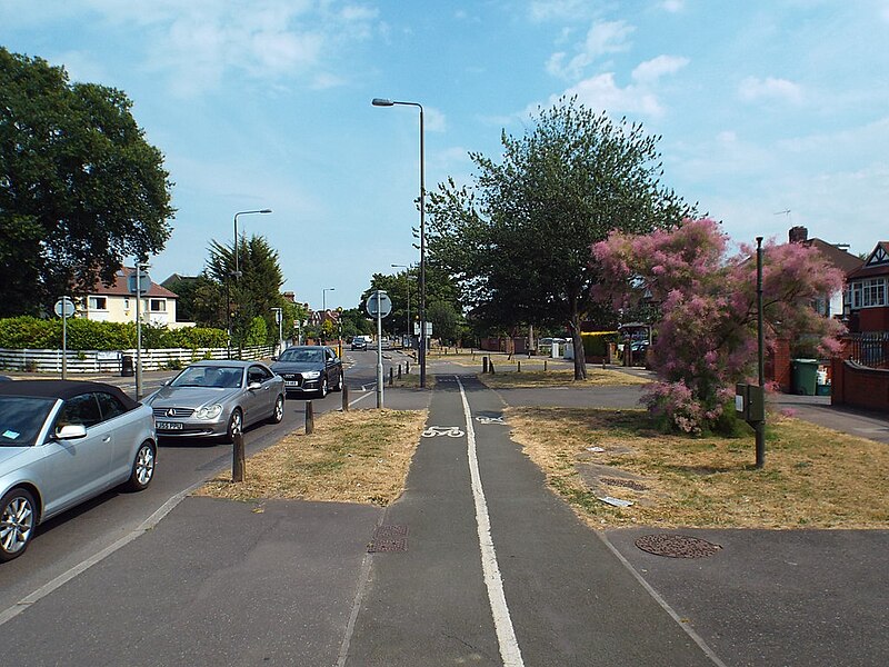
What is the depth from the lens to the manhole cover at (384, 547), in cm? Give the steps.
Edge pixels: (368, 547), (406, 545)
Physical span across the line of sight ≈ 35.6 cm
Apparent span = √((406 - 368)² + (547 - 545)²) = 38 px
Focal length ≈ 690 px
Distance from the camera = focal length · physical span / apparent span = 690 · 35.6 / 38 = 646.4 cm
